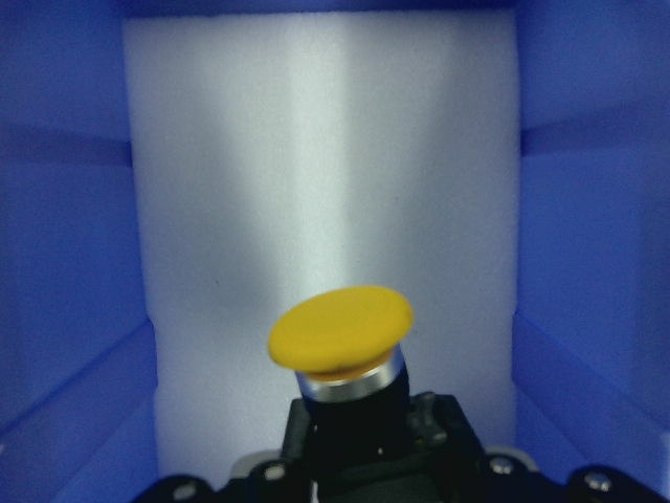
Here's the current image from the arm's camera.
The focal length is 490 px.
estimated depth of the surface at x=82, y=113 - 0.18 m.
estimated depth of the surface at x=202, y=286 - 0.23 m.
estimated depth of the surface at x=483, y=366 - 0.23 m.
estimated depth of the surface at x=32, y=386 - 0.14 m.
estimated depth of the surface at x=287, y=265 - 0.23 m.
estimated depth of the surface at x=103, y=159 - 0.19 m.
